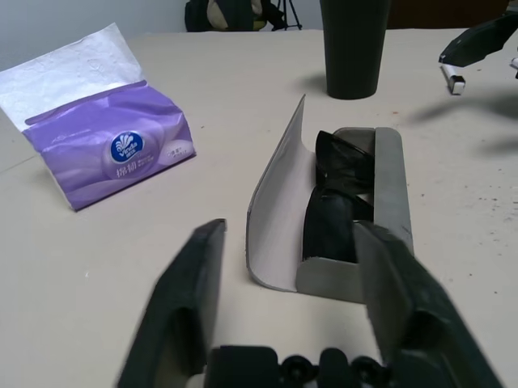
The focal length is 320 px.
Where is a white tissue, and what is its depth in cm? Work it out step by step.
Location: (98, 64)
Opposite edges: (54, 51), (75, 99)
Apparent size = √((75 - 54)² + (99 - 51)²) = 52 px
True size ≈ 4.2 cm
Distance = focal length · true size / apparent size = 320 · 4.2 / 52 = 25.8 cm
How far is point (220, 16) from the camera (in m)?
1.526
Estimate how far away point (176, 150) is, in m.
0.293
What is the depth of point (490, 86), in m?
0.358
